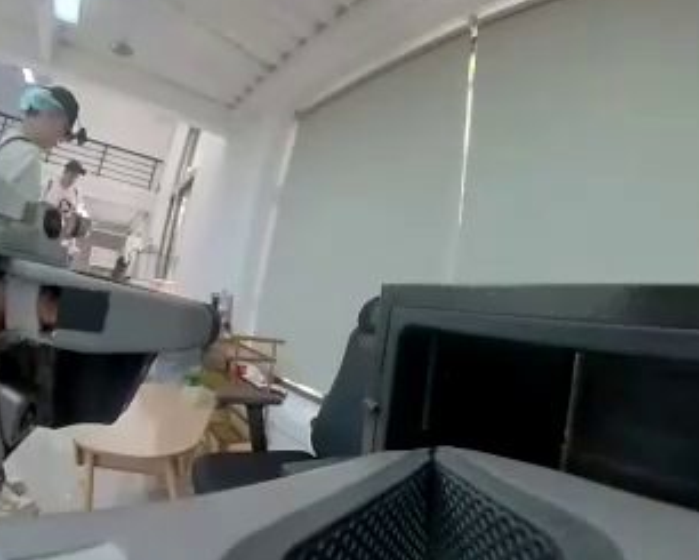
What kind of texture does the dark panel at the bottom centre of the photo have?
A mesh-like, perforated texture
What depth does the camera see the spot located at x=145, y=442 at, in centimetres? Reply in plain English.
The distance between the lens and the spot located at x=145, y=442 is 113 cm.
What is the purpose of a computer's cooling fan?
A cooling fan moves air through the computer to carry heat away from its components.
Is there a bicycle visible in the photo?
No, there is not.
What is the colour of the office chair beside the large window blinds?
Black
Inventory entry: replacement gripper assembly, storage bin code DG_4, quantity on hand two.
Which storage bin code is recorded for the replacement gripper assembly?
The recorded storage bin code is DG_4.
